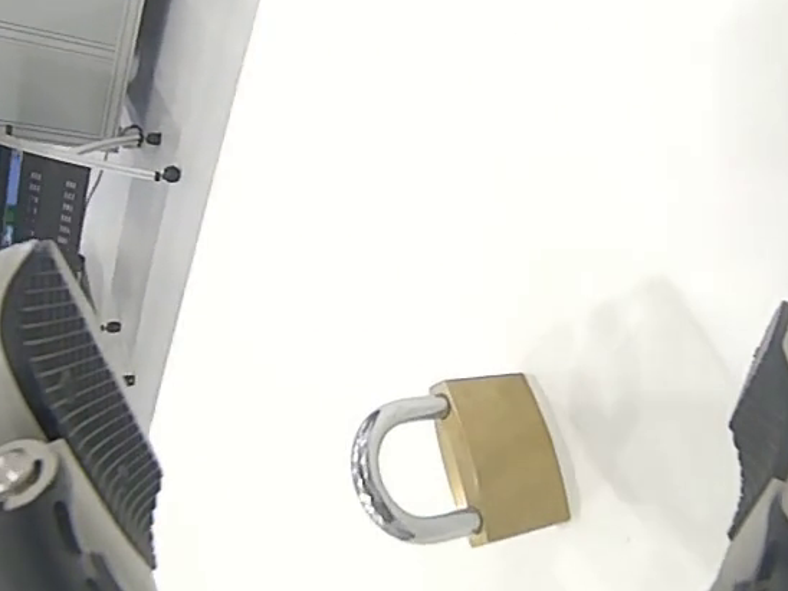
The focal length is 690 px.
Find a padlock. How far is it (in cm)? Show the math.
Location: (495, 443)
Edges: (433, 388), (475, 543)
Span in the image = √((475 - 433)² + (543 - 388)²) = 161 px
Actual span ≈ 4.2 cm
Depth = focal length · actual span / span in the image = 690 · 4.2 / 161 = 18.0 cm
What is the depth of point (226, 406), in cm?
38.4
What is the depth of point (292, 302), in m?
0.326
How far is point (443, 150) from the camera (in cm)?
24.0
